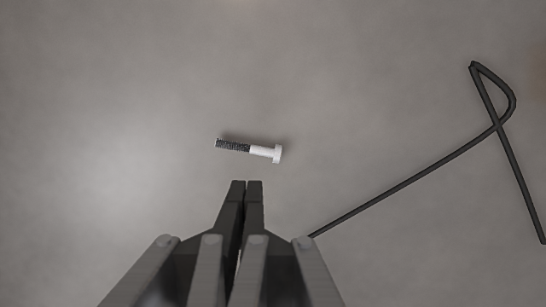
Is the arm lined up on the spot at [165, 9], give or take 5 cm? Yes or no? -> no
Is the arm lined up on the bolt, give or take 2.1 cm? Yes or no? -> yes
teleop check: sideways distance from claw to the spot at [76, 218]? -> left 17.3 cm
How far does the hand need to go straight ahead to be even with the bolt? -> 9.6 cm
left/right + up/down from the gripper axis to the spot at [415, 32] -> right 11.4 cm; up 7.8 cm
